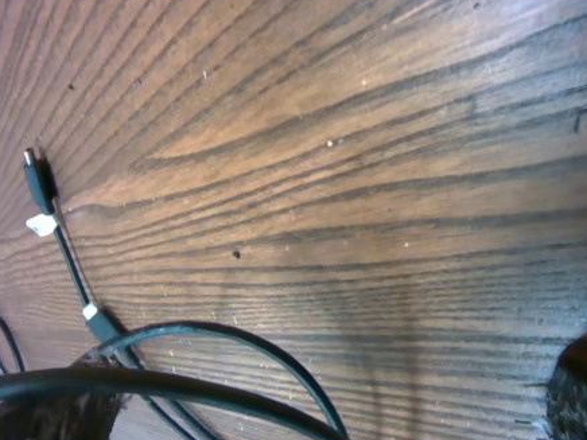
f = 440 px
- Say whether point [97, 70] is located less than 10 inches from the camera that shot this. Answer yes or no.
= Yes.
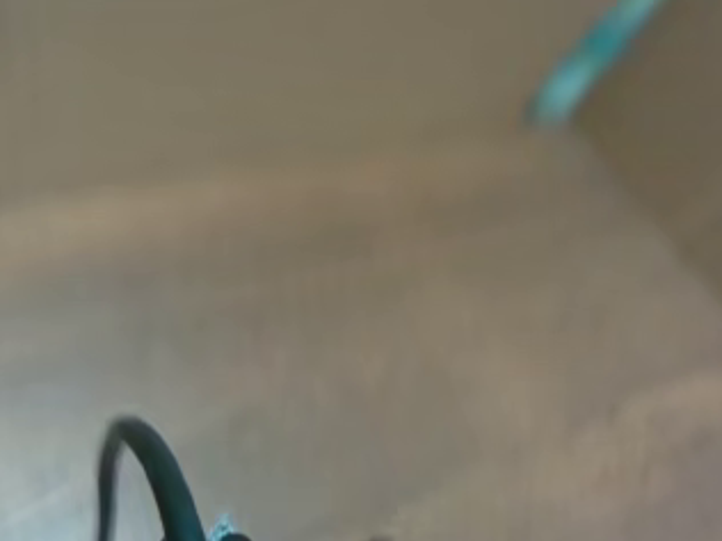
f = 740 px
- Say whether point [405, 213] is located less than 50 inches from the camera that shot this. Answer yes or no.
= Yes.
